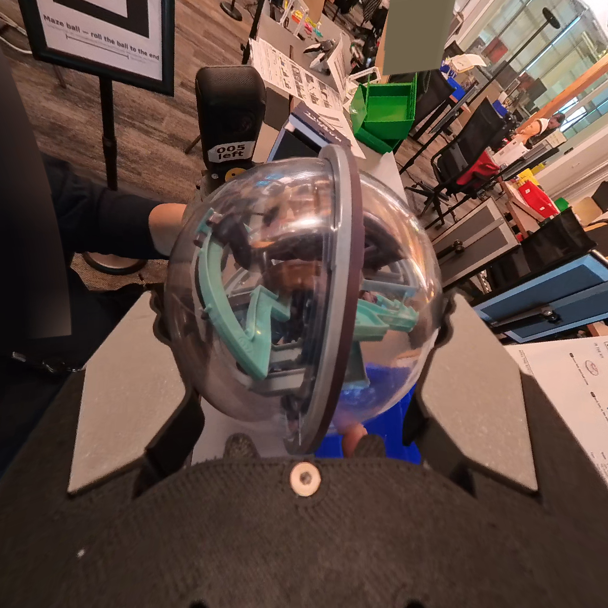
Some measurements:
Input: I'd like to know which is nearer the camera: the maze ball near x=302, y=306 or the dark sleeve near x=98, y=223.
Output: the maze ball
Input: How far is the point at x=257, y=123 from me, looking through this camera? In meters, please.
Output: approximately 0.192 m
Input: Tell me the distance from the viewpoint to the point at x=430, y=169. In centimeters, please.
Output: approximately 390.8 cm
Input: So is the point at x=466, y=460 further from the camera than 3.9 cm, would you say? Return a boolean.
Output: true
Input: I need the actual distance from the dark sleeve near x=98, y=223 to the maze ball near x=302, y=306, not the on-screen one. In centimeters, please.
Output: approximately 45.2 cm
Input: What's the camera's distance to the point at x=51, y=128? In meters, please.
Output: approximately 1.287 m
